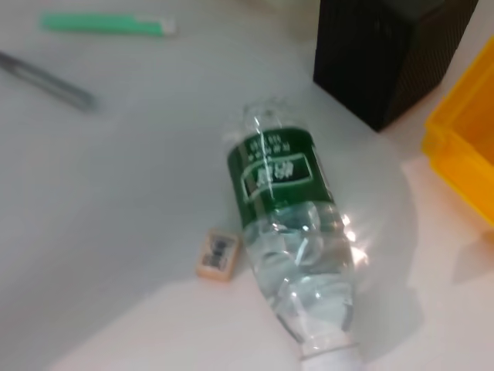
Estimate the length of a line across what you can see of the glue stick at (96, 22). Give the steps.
Physical span ~ 12.7 cm
Edge pixels: (41, 19), (176, 27)
Span in pixels = sqrt((176 - 41)**2 + (27 - 19)**2) = 135 px
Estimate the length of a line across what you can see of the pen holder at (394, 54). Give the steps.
Physical span ~ 9.6 cm
Edge pixels: (314, 65), (448, 65)
Span in pixels = 448 - 314 = 134 px
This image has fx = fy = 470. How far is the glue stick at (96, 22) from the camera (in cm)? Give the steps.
Depth = focal length * physical span / span in pixels = 470 * 12.7 / 135 = 44.2 cm
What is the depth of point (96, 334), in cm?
29.5
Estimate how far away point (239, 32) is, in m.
0.413
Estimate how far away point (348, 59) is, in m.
0.323
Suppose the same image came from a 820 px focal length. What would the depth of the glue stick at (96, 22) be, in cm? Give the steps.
Depth = focal length * physical span / span in pixels = 820 * 12.7 / 135 = 77.1 cm
